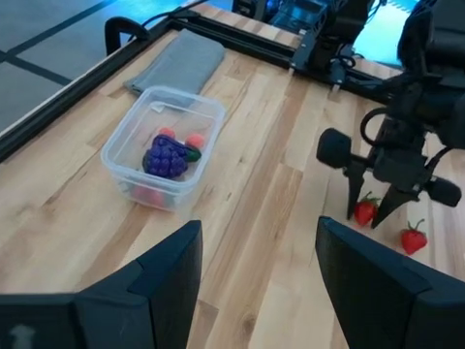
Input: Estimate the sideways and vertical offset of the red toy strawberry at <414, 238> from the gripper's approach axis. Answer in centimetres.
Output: right by 25.3; down by 17.8
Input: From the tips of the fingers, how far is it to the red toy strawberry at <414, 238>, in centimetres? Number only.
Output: 42.6
